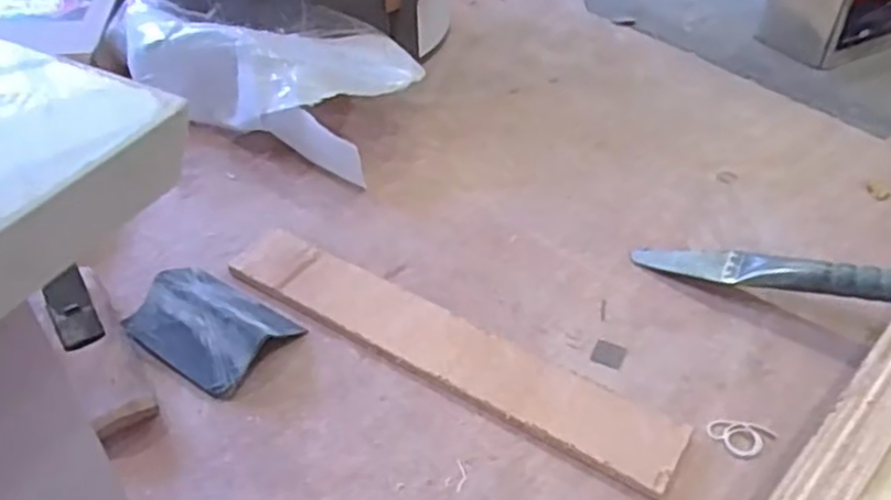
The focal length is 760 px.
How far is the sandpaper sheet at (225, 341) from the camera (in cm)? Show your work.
Edge pixels: (122, 321), (306, 332)
True span ≈ 14.3 cm
Span in the image = sqrt((306 - 122)^2 + (332 - 321)^2) = 184 px
Distance = focal length * true span / span in the image = 760 * 14.3 / 184 = 59.1 cm
